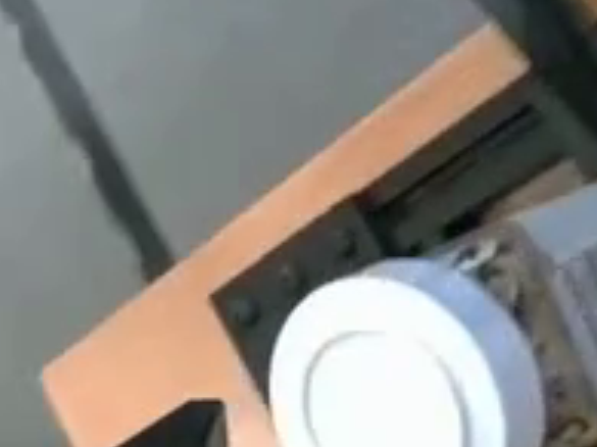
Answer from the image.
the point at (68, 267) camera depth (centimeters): 161.6
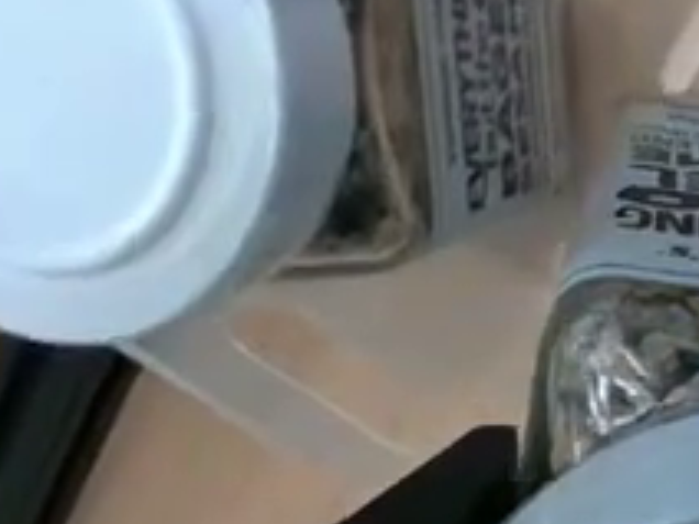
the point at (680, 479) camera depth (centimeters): 6.6
